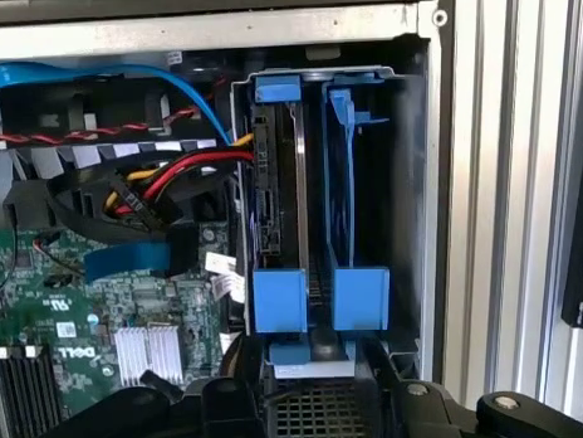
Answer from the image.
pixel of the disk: (277, 196)
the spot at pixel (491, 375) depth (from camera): 39.2 centimeters
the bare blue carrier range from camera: 19.9 centimeters
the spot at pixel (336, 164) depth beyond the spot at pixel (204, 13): 6.3 centimeters
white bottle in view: no
